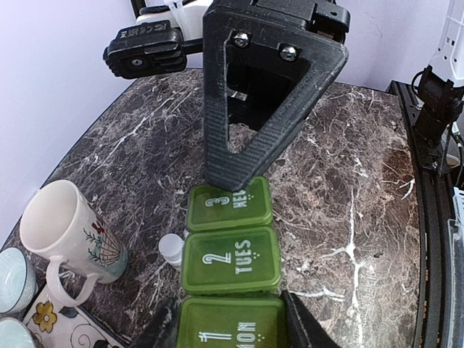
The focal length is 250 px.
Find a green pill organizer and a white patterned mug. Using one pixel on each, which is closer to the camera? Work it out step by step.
Green pill organizer: pixel (216, 209), depth ≈ 11.5 cm
White patterned mug: pixel (48, 231), depth ≈ 25.1 cm
Depths: 11.5 < 25.1
Closer to the camera: green pill organizer
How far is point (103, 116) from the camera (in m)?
0.572
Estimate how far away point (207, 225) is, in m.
0.109
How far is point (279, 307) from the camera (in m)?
0.079
